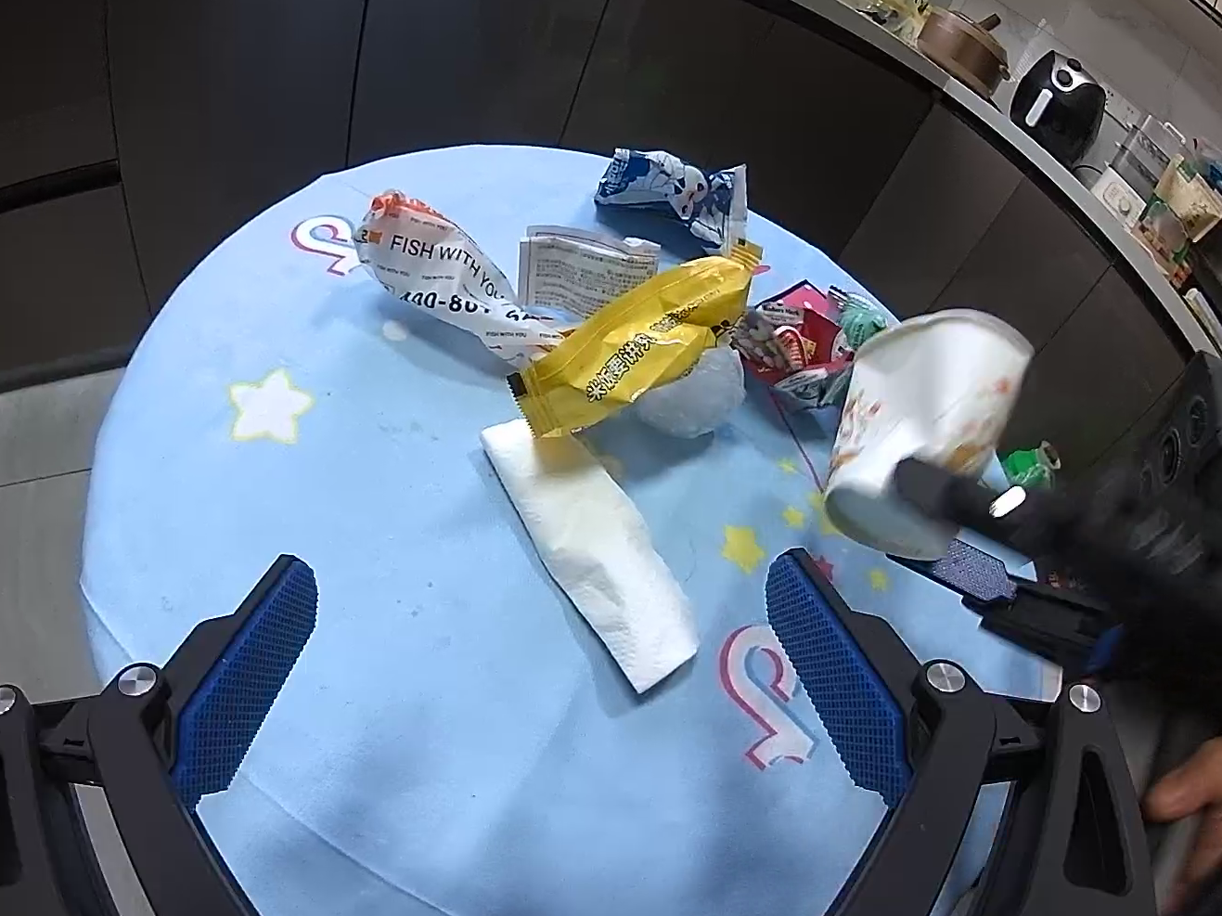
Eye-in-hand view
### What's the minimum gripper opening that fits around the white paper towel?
1.6 in.

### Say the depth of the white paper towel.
8.1 in.

